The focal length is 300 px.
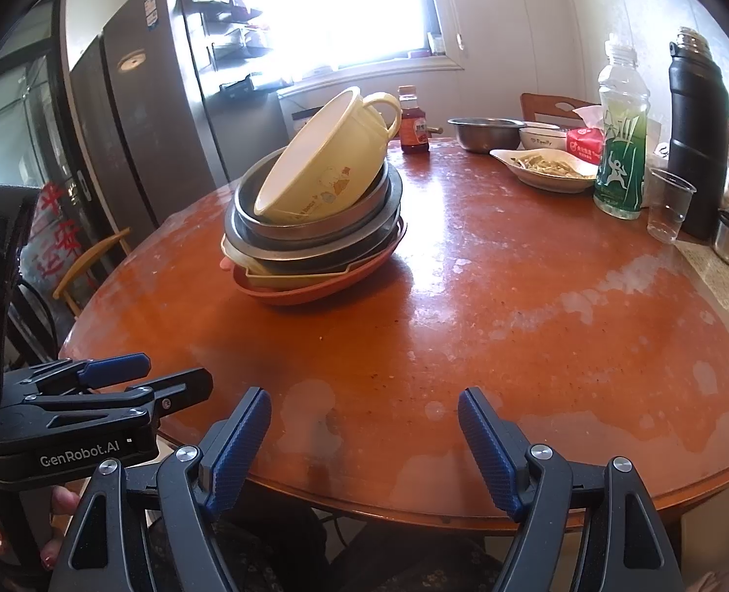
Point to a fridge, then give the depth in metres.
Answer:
(143,123), 0.833 metres

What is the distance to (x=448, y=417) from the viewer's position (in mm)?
136

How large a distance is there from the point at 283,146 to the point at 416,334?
4.927 feet

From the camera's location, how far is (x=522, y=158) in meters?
0.410

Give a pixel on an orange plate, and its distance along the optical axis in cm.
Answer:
[319, 289], 19.7 cm

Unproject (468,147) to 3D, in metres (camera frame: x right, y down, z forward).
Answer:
(0.211, -0.305, 0.538)

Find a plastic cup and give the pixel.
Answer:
(669, 204)

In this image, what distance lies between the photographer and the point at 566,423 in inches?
4.53

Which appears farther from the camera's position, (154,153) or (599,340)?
(154,153)

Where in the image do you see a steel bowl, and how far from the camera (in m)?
[486,133], 0.483 m

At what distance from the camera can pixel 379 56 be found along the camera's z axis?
1.152 metres

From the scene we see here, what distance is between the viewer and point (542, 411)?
124 mm

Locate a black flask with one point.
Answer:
(698, 138)

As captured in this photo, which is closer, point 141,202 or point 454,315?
point 454,315

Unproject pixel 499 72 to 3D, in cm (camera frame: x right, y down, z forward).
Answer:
(62.0, -105.1, 101.6)

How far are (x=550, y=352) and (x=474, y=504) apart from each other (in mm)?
99

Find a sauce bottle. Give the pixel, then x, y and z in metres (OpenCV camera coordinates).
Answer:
(415, 123), at (0.102, -0.354, 0.541)

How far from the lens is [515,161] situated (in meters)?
0.403

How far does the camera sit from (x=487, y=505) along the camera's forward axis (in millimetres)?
97

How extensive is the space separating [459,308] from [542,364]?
2.67 inches

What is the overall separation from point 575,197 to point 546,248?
171 mm

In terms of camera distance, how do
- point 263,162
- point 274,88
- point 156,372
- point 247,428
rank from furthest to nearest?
point 274,88
point 263,162
point 156,372
point 247,428

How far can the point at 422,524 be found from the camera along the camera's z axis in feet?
0.319
